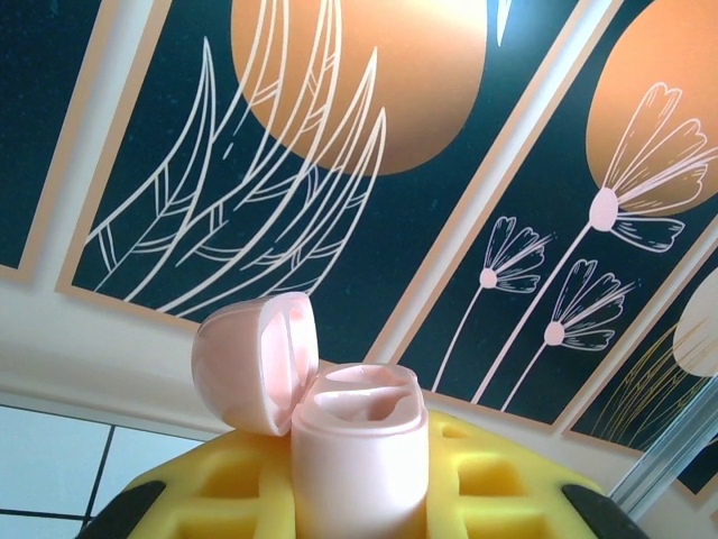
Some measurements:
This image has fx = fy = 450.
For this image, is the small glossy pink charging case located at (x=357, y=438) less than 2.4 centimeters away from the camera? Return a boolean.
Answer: false
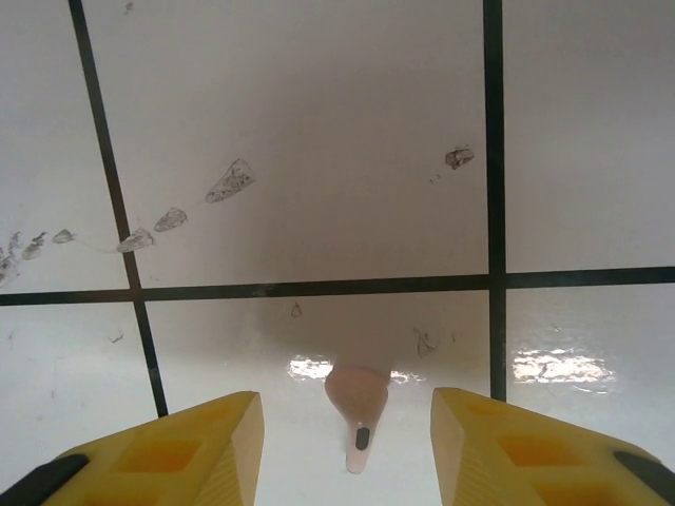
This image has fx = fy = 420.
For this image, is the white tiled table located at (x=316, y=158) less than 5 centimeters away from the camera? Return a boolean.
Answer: false
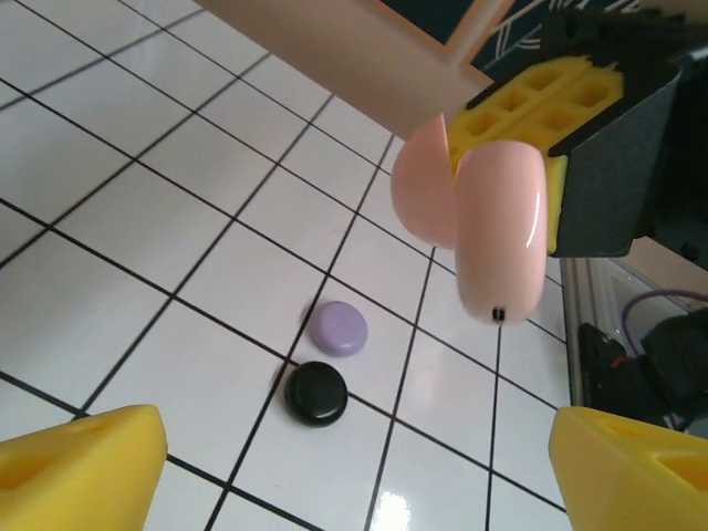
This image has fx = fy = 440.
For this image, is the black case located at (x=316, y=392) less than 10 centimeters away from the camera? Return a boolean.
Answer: false
